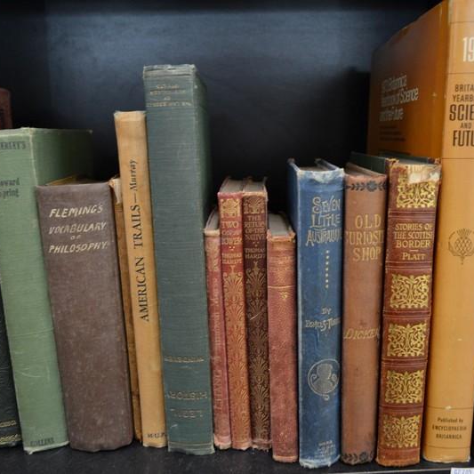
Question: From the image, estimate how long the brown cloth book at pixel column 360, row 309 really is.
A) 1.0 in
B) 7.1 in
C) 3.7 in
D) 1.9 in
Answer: B

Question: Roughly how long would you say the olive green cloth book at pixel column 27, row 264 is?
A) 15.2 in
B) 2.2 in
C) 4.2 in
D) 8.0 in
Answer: D

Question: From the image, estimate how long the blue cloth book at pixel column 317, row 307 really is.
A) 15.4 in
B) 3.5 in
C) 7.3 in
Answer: C

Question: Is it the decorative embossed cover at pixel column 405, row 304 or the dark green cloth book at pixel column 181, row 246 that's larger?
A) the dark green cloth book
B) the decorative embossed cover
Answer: A

